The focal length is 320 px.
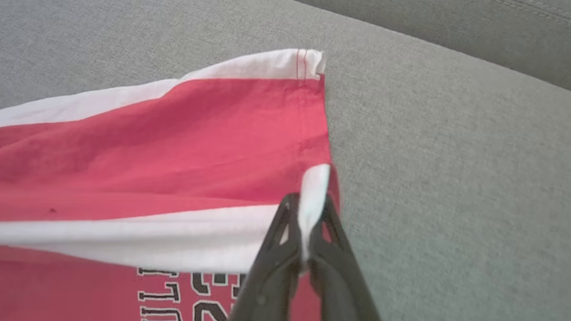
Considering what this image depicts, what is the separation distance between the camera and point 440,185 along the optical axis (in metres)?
0.19

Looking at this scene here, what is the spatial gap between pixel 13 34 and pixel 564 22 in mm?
477

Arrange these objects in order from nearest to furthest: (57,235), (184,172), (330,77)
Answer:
(57,235) < (184,172) < (330,77)

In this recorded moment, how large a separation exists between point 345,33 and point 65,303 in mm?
251

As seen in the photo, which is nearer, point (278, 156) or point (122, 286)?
point (122, 286)

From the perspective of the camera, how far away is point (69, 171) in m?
0.20

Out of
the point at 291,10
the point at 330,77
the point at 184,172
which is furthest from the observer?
the point at 291,10

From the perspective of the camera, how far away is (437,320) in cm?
16.4

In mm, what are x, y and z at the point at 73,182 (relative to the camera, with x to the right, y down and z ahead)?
(-128, 14, 199)

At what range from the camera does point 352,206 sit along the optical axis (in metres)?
0.19

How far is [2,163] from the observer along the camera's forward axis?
201mm

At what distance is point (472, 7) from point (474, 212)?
22.2 centimetres

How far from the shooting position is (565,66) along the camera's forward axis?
290 mm

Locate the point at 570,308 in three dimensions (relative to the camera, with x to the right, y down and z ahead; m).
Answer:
(0.157, 0.081, 0.161)

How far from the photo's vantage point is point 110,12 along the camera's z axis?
274mm

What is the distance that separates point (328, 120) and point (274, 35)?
0.286 feet

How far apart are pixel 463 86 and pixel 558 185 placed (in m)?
0.09

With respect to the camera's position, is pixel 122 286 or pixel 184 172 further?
pixel 184 172

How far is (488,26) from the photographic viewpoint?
11.91 inches

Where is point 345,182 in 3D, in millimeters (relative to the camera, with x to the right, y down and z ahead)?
(37, 14, 196)

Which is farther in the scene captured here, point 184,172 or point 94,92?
point 94,92

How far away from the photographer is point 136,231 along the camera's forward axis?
5.49 inches

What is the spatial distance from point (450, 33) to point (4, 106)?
39.4 cm
